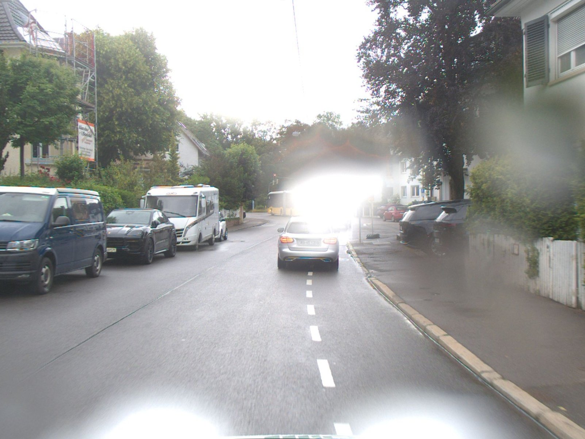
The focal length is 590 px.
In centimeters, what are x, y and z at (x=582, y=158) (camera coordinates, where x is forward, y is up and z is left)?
(875, 85, -426)

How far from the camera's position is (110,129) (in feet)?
133

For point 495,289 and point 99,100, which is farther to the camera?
point 99,100

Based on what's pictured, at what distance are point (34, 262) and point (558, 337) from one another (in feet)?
28.4

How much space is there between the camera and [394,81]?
66.4 feet

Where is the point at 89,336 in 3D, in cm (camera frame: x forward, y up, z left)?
(751, -143, 260)

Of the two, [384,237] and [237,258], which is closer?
[237,258]

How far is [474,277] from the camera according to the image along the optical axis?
44.8 feet

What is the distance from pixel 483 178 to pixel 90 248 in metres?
8.93

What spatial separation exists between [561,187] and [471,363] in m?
5.28

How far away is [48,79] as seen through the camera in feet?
64.1

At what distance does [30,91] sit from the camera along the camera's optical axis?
18.7 m

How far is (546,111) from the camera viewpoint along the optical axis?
1413 centimetres

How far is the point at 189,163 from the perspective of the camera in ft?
204

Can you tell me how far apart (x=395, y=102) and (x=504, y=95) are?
12.3 feet

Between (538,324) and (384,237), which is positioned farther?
(384,237)

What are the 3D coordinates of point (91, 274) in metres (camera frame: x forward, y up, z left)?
(14.00, -1.24, 4.79)

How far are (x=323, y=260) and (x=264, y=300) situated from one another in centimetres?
532

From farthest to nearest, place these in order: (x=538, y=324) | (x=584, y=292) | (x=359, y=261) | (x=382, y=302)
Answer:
(x=359, y=261) → (x=382, y=302) → (x=584, y=292) → (x=538, y=324)

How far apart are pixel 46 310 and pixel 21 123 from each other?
13472 millimetres

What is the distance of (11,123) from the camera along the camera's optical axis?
19077 millimetres

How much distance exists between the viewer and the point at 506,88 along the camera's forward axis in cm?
1997

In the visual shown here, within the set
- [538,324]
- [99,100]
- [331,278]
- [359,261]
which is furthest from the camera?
[99,100]
